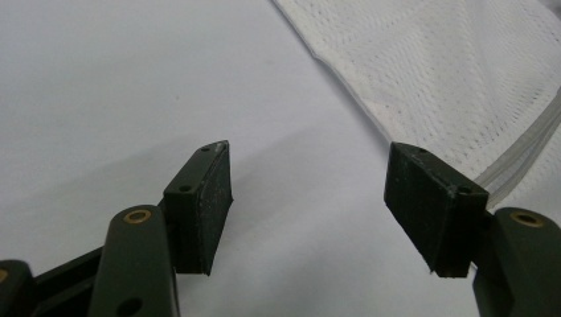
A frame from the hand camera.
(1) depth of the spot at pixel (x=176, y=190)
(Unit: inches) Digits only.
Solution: 2.8
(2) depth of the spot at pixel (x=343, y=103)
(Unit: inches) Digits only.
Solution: 6.9
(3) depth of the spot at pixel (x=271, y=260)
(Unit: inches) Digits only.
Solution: 5.1
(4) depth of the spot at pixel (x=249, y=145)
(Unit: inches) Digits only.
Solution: 5.7
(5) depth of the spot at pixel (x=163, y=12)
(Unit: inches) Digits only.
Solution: 6.4
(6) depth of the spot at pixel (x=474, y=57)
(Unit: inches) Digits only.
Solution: 9.3
